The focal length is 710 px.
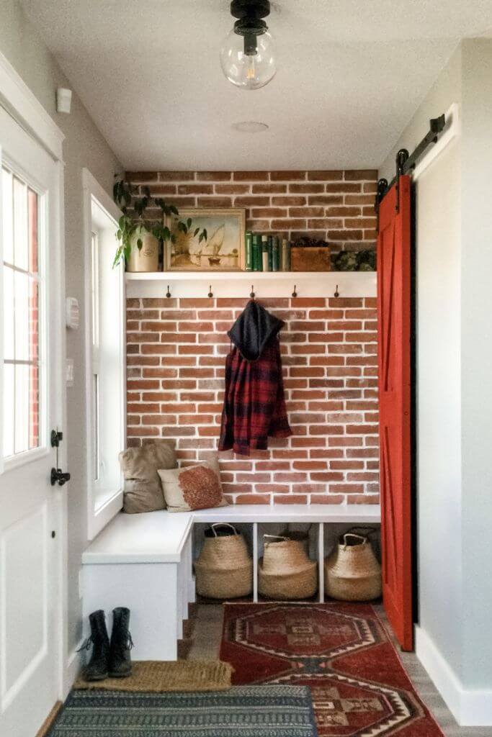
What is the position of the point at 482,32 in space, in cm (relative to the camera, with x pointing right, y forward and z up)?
(93, 278, 131)

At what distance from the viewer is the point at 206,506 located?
4480mm

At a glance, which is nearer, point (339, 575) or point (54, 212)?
point (54, 212)

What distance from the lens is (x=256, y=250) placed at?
459 cm

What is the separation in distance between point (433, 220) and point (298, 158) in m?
1.44

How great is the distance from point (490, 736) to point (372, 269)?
2773mm

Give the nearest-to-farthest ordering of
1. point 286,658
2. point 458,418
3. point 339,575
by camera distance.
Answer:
point 458,418
point 286,658
point 339,575

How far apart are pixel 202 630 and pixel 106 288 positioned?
2.13 m

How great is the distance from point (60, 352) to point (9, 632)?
3.72 feet

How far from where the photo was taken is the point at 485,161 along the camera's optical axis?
2842mm

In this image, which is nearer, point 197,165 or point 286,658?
point 286,658

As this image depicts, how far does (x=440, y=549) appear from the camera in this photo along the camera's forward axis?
10.4 feet

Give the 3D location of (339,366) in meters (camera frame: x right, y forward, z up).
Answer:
(0.62, 4.73, 0.01)

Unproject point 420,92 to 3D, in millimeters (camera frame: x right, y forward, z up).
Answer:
(829, 3385, 1314)

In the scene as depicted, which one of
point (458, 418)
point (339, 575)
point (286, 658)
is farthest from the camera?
point (339, 575)

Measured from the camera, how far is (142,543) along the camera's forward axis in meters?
3.67

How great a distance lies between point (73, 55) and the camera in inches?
117

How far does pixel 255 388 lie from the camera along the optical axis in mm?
4602

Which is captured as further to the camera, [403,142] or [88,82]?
[403,142]

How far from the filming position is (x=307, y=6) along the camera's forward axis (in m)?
2.54

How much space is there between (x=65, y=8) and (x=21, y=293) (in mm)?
1047

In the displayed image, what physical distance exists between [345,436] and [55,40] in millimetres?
2948

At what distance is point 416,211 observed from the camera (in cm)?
365
